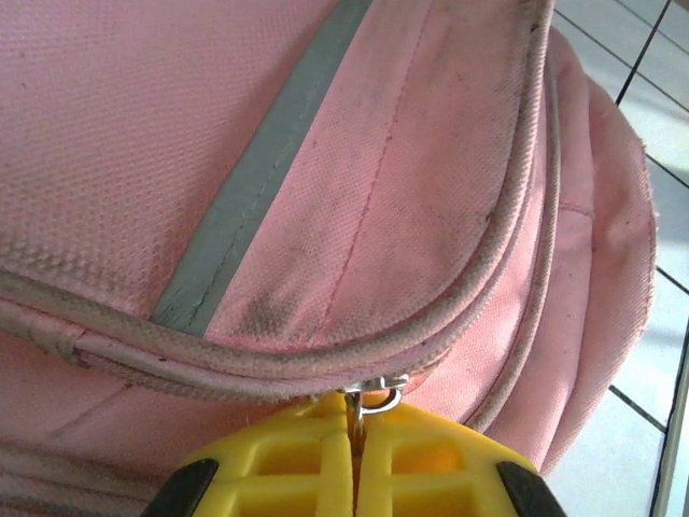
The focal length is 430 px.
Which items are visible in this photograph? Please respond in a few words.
A bag, gripper fingers and a tiled floor.
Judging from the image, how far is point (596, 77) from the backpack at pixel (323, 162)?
Approximately 0.355 metres.
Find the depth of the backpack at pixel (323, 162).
Approximately 0.095 metres.
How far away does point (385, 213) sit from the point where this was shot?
Approximately 0.093 metres.
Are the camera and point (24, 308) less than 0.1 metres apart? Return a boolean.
True
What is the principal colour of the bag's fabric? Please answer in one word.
Pink
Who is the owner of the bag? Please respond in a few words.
The photograph does not show this.
